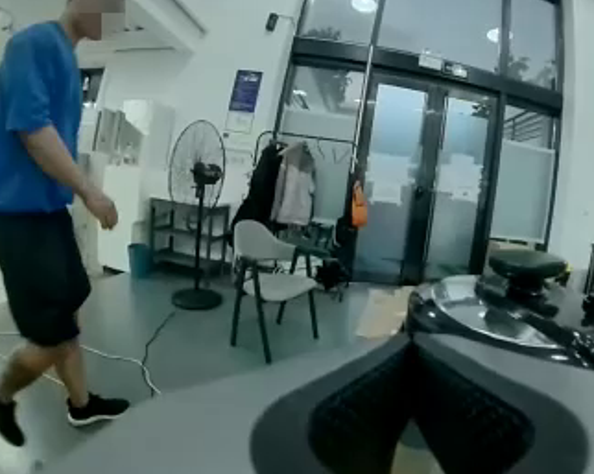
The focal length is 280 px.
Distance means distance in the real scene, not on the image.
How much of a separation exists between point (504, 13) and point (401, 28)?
60.14 inches

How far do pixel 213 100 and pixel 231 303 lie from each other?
6.774 ft

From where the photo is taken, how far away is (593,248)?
1815 mm

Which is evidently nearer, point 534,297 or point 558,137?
point 534,297

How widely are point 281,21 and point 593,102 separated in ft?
13.052

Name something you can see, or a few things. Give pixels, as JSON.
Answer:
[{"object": "lid", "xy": [532, 316]}]

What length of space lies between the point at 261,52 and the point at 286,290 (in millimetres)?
2507

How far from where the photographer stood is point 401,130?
2805 millimetres

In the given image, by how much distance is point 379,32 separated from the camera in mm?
2700

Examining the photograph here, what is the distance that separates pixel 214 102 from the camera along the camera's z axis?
115.85 inches

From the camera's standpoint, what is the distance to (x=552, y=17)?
2.027m

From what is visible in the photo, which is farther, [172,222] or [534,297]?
[172,222]

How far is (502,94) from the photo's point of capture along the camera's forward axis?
2.382 m

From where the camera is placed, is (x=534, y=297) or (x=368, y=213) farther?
(x=368, y=213)

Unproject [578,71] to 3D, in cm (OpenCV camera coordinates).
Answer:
(326.5, -206.1, 182.6)

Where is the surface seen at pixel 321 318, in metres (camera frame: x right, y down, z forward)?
(0.182, 0.669, 2.327)

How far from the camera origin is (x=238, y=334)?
2.028 meters

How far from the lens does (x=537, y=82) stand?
228.5 centimetres
